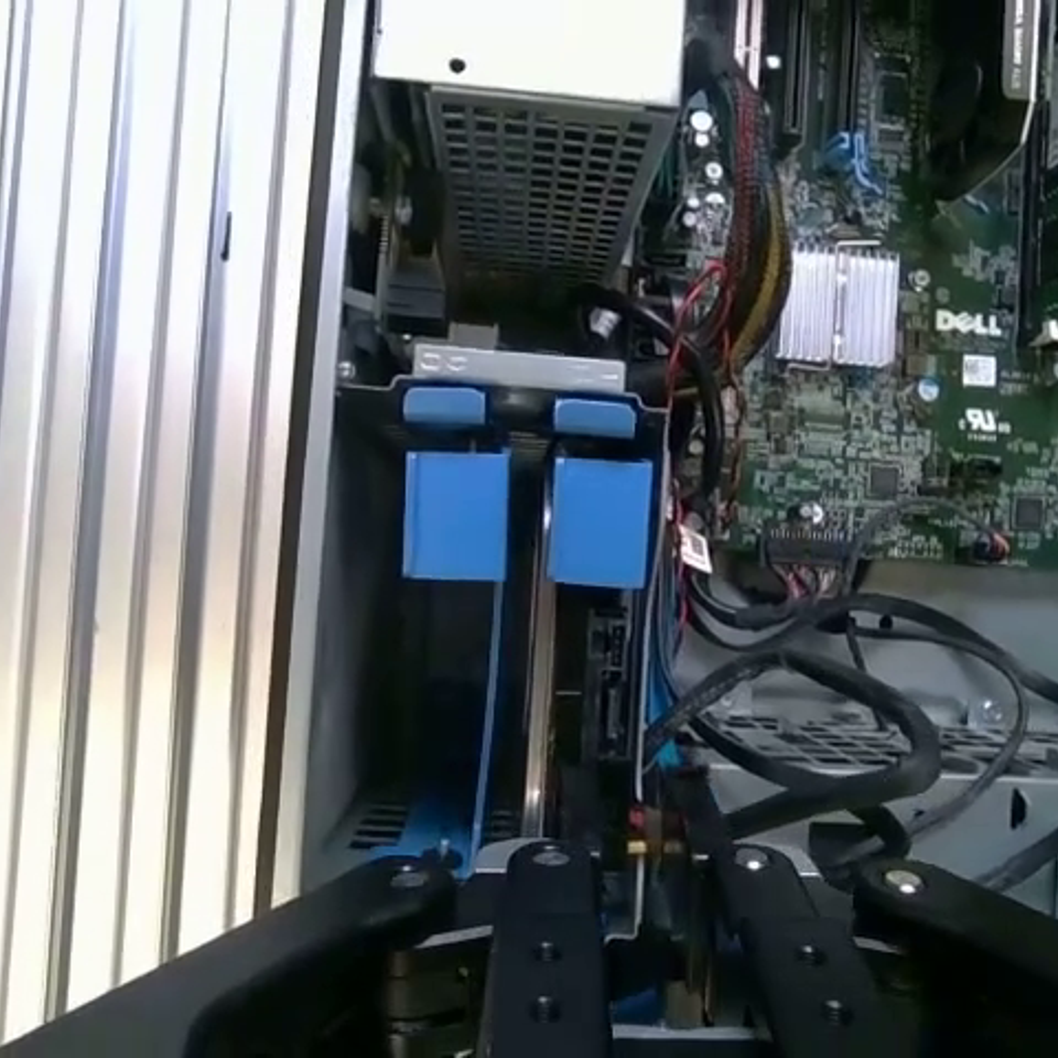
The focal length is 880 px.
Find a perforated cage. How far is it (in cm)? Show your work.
Location: (547, 175)
Edge pixels: (447, 179), (644, 198)
Size in the image = √((644 - 447)² + (198 - 179)²) = 198 px
True size ≈ 4.9 cm
Distance = focal length · true size / size in the image = 880 · 4.9 / 198 = 21.8 cm
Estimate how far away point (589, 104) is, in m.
0.176
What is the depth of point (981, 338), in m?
0.331
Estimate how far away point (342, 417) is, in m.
0.176
